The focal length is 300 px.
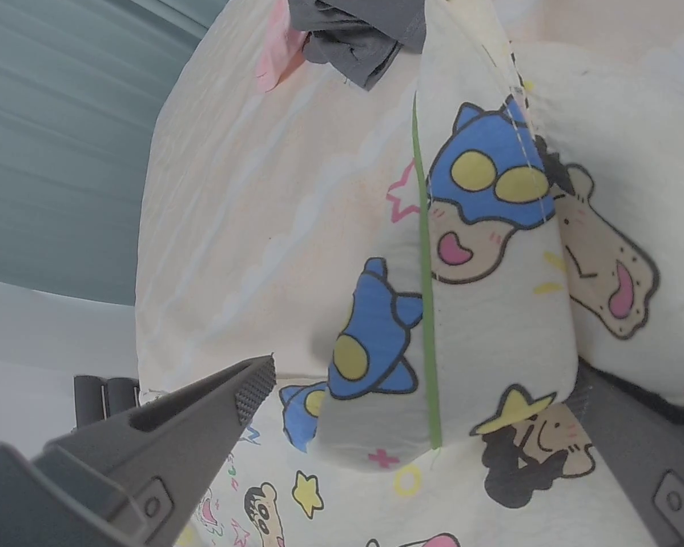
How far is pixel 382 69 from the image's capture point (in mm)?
116

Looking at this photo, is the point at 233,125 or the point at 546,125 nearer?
the point at 546,125

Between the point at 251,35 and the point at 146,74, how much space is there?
38.98 inches

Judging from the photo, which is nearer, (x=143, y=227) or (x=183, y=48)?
(x=143, y=227)

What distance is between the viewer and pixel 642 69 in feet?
0.137

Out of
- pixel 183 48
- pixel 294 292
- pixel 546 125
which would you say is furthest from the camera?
pixel 183 48

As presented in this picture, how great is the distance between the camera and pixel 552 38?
0.061 metres

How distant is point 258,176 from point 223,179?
6.2 cm

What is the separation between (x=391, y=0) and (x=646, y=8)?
0.325ft

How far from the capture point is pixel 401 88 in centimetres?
10.6

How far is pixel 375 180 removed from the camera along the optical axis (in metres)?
0.110

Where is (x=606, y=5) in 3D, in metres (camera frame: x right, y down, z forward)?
(0.085, -0.086, 0.045)

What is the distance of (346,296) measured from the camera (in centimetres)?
11.5

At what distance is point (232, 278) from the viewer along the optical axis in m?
0.185

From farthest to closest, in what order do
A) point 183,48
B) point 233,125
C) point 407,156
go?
point 183,48 > point 233,125 > point 407,156

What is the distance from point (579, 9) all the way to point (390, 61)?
3.34 inches

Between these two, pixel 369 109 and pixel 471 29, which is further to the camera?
pixel 369 109

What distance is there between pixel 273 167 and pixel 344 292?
0.096m

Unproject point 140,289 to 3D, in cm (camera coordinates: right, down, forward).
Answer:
(-32.0, 3.6, 43.9)

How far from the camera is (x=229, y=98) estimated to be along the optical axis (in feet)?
0.853

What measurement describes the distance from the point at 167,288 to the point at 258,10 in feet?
1.146

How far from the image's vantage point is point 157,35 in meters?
0.766

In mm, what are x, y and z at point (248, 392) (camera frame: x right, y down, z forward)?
(-30, 37, 92)
